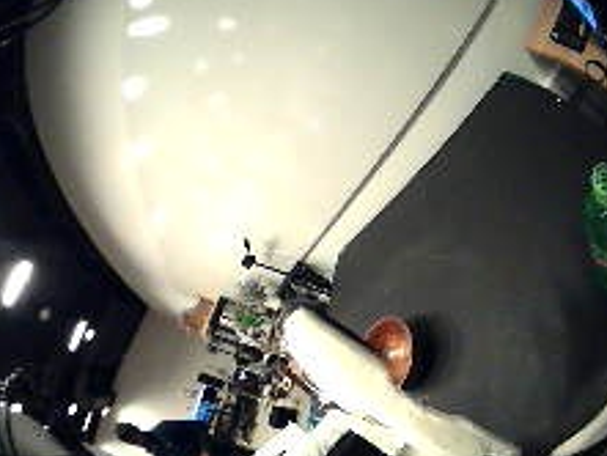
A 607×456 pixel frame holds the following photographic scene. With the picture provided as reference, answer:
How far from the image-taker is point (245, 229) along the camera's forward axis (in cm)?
134.2

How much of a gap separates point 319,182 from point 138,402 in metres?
6.654

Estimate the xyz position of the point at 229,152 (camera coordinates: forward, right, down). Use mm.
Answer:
(956, -355, -370)

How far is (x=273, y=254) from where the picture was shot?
1466 mm

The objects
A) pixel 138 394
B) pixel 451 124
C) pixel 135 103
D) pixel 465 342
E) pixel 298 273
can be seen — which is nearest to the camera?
pixel 465 342

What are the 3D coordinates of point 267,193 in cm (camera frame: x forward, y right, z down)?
(108.8, -18.6, -18.1)

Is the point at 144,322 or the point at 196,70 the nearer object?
the point at 196,70

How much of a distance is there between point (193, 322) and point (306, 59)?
2.787 m

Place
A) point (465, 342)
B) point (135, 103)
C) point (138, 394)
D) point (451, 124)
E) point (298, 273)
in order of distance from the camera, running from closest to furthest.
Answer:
point (465, 342)
point (451, 124)
point (135, 103)
point (298, 273)
point (138, 394)

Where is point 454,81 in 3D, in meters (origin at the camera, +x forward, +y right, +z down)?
(0.514, 0.503, -0.492)

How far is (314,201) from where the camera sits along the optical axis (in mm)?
1050

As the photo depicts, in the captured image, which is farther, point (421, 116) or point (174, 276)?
point (174, 276)

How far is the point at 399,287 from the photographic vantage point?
60.3cm

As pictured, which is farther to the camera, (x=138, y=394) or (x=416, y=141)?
(x=138, y=394)

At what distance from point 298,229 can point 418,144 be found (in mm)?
764

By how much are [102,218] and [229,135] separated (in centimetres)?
235.0

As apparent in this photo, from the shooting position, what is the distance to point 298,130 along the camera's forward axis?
0.809 m

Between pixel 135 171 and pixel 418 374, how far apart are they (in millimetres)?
1807

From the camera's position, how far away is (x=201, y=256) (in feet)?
5.839

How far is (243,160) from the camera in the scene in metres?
0.975

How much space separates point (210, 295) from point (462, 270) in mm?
2729

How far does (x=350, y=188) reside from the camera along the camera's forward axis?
0.940 m

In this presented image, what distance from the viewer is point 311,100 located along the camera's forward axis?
70.9cm
